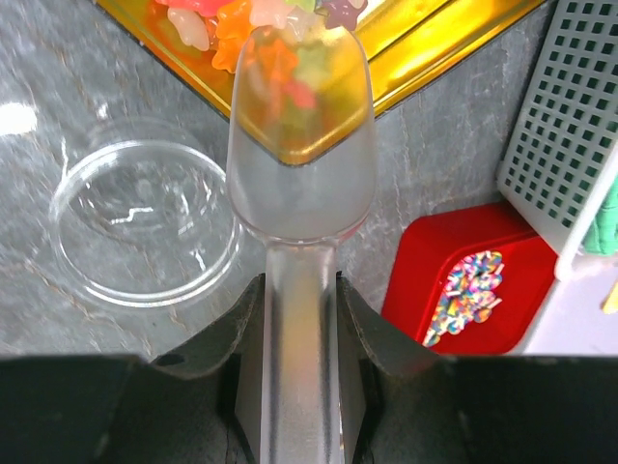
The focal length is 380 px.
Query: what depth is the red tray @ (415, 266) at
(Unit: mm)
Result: About 331 mm
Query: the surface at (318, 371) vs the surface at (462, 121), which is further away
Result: The surface at (462, 121)
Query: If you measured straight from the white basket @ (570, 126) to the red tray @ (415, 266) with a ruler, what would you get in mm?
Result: About 155 mm
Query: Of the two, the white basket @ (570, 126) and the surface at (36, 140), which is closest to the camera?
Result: The surface at (36, 140)
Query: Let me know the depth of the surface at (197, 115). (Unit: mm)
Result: About 209 mm
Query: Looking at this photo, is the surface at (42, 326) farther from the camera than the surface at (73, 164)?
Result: Yes
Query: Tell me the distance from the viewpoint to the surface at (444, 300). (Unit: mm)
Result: About 379 mm
